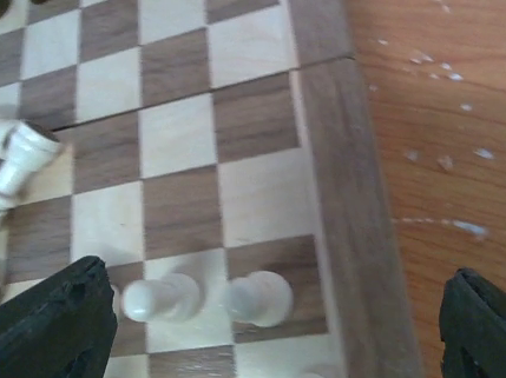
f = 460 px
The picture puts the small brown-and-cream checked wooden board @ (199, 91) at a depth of 17.7 centimetres.
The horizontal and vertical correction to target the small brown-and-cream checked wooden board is 3.1 centimetres left and 0.3 centimetres up.
